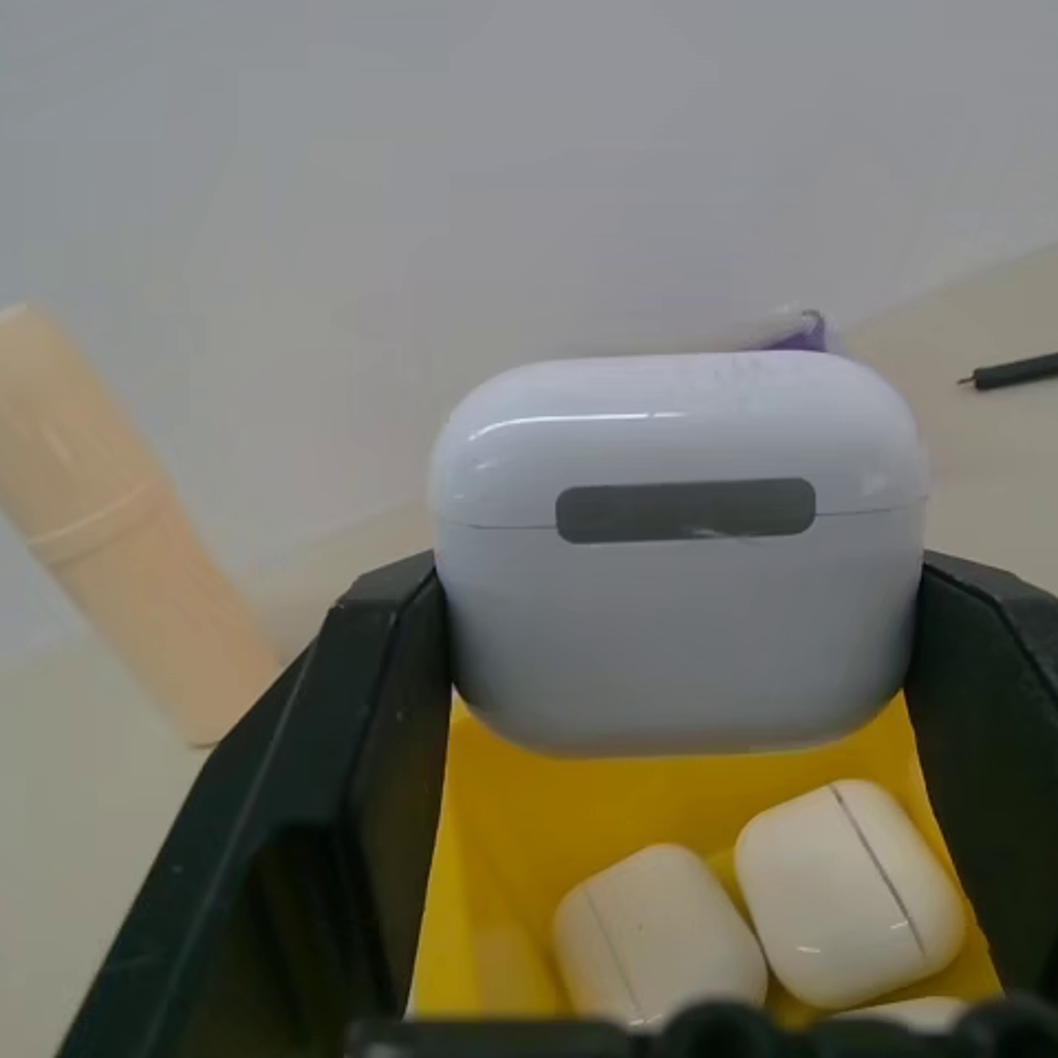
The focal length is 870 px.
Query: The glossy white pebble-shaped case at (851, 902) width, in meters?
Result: 0.040m.
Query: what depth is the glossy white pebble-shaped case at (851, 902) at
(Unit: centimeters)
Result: 18.0cm.
